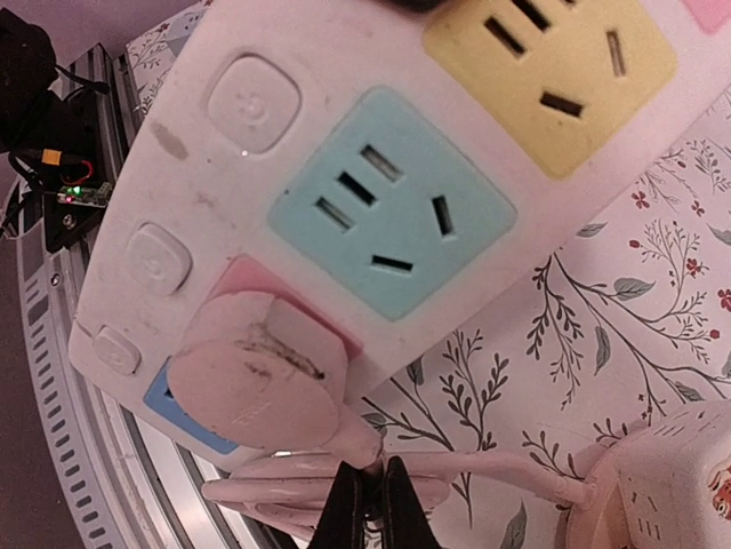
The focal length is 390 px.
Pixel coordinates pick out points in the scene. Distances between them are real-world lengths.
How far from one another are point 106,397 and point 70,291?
8.8 cm

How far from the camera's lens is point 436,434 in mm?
182

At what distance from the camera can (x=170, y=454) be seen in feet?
0.614

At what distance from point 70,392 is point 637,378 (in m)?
0.355

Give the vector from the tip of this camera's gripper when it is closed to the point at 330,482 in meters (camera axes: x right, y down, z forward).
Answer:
(-0.011, 0.006, 0.005)

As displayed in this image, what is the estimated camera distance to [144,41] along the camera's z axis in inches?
13.46

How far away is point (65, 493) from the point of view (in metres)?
0.178

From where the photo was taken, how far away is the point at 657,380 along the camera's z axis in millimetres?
175

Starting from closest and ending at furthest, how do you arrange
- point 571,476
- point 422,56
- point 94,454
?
point 422,56 < point 571,476 < point 94,454

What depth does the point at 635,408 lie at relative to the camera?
0.171m

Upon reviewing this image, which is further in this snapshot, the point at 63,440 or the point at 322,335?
the point at 63,440

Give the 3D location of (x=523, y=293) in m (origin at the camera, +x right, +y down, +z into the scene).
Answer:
(0.086, 0.011, 0.202)

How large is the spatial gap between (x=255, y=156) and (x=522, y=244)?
1.94 inches

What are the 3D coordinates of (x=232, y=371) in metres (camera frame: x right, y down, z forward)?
(-0.024, 0.017, 0.065)

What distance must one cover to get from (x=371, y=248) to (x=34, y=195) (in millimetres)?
385

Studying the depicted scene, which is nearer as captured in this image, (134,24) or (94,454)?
(94,454)

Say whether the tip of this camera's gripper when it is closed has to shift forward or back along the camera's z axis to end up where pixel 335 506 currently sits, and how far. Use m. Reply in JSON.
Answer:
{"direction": "back", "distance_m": 0.024}

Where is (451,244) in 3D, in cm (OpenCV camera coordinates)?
(1.5, -0.5, 6.7)

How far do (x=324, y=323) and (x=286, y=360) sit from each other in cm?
1.7

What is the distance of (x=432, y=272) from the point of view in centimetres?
7.0

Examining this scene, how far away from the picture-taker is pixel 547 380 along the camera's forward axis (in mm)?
184

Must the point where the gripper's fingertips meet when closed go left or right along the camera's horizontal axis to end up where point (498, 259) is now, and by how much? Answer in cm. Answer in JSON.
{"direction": "right", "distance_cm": 2.2}

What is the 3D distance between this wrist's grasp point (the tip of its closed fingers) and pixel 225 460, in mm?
53

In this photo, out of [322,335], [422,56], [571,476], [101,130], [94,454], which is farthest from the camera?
[101,130]

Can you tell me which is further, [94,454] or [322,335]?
[94,454]

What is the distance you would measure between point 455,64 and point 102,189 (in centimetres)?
28.8

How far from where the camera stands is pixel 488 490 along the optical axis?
0.551 ft
